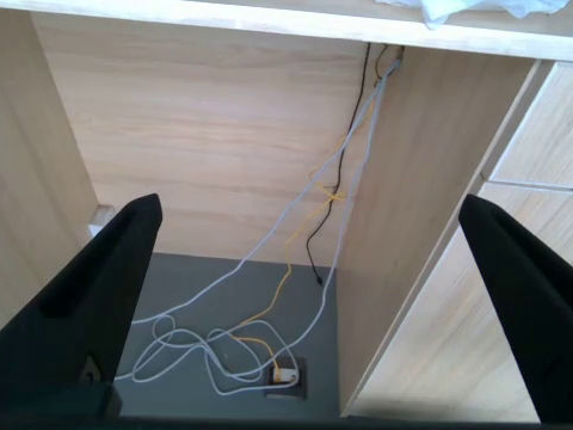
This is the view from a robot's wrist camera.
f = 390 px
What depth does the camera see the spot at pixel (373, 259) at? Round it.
33 inches
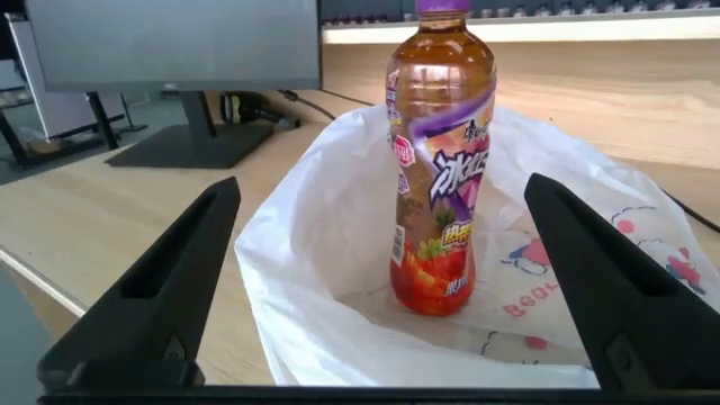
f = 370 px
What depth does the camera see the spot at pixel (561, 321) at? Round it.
10 inches
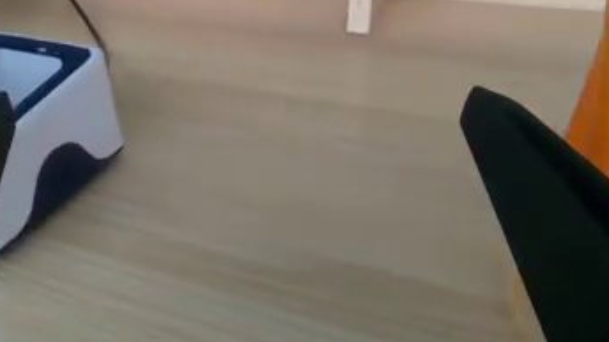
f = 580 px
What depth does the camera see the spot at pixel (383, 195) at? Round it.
13 inches
